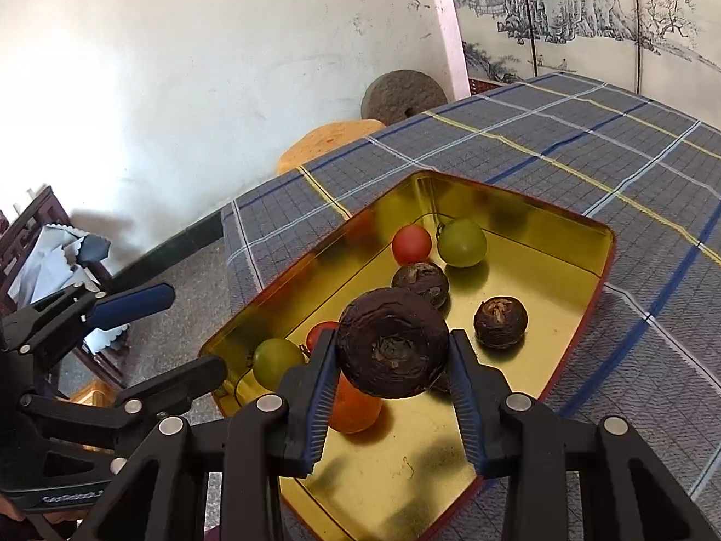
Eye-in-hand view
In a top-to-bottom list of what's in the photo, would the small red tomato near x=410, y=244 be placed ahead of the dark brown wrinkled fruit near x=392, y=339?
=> yes
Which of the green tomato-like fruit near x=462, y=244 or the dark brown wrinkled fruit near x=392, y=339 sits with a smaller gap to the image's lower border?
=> the dark brown wrinkled fruit
